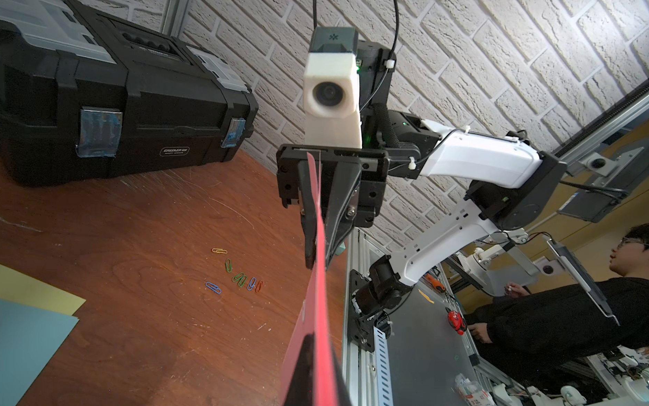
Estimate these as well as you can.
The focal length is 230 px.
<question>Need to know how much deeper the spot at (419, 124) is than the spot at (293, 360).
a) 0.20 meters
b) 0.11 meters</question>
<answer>a</answer>
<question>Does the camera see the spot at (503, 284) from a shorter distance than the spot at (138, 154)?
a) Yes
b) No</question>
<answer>b</answer>
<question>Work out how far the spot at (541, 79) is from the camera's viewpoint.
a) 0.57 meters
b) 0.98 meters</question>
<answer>a</answer>
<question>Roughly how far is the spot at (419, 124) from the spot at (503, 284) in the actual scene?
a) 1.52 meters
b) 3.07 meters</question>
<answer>a</answer>
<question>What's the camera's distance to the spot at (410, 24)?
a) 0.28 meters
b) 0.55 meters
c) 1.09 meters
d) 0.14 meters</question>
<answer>b</answer>
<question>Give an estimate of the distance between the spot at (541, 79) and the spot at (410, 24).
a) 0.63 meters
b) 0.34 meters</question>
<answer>b</answer>
